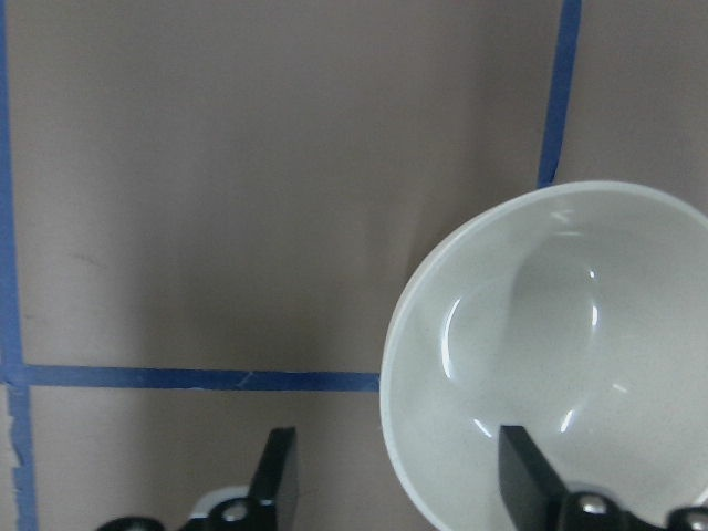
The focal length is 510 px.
Given 20 cm, is pixel (92, 464) nearer the camera than that? No.
How far would I have to move to get from pixel (636, 476) to pixel (2, 448) in a straight line in centimetres? Leave out the unit. 32.8
What is the distance between the camera and pixel (91, 352) in centimetres? Leave out the unit. 26.7
Distance, pixel (335, 137) to pixel (91, 352) in centimetres? Leave out the unit. 16.9
Depth to pixel (637, 44), please. Measure in centimetres. Leave out the unit. 27.2
Give the 3D distance separating pixel (637, 44) and pixel (685, 188). Measure in centimetres. Leave out the unit. 8.5
What's the distance from my viewpoint to pixel (2, 448) in centimetres? Leave out the unit. 27.0
please estimate depth for pixel (636, 476)
Measure in centimetres. Leave out the unit. 25.6
